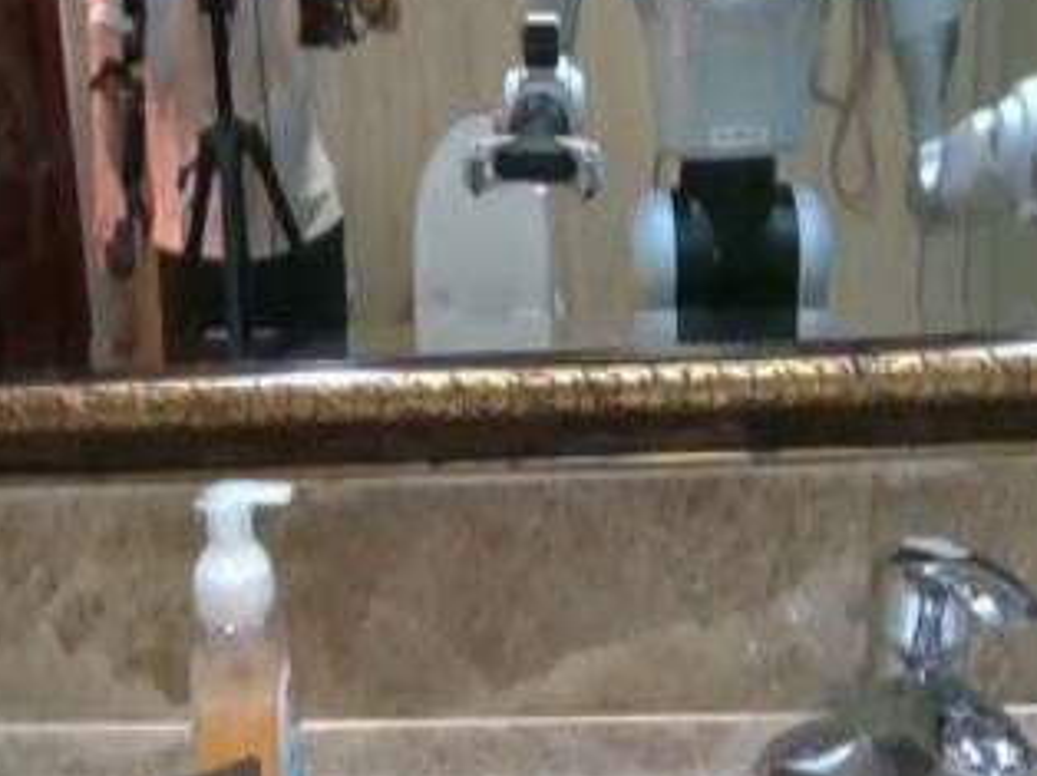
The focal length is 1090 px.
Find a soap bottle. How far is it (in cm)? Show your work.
Position in the image: (239, 655)
Edges: (194, 679), (290, 675)
Apparent size = √((290 − 194)² + (679 − 675)²) = 96 px
Actual size ≈ 4.9 cm
Depth = focal length × actual size ÷ apparent size = 1090 × 4.9 ÷ 96 = 55.6 cm
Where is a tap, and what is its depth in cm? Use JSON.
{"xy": [916, 747], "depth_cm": 52.9}
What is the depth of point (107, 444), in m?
0.655
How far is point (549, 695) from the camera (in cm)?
66.3
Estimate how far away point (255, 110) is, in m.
1.670
